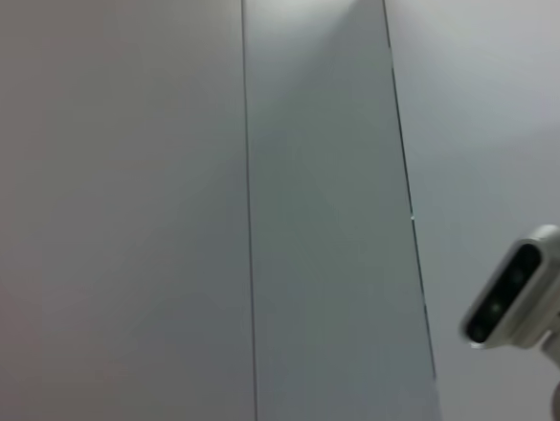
Which lies at the greater depth: the spot at pixel <296, 90> or the spot at pixel <249, 221>?
Answer:
spot at pixel <296, 90>
The spot at pixel <148, 239> or the spot at pixel <332, 328>, farther from camera?
Answer:
spot at pixel <332, 328>
What's the depth of the spot at pixel <324, 58> in this frame? Report lengths in cm. Just the number.
Answer:
94.5
If I'm looking through this camera, how far away is the spot at pixel <428, 65>? Report lengths in cm. Just the number.
Answer:
103.4
At what distance from the camera does the spot at pixel <362, 110> appear? Report lengths in cm. Just the number.
Answer:
98.2
How much is the distance from the spot at pixel <362, 110> to the spot at pixel <249, 221>? Report lengths in cm. Just the number.
Answer:
36.7
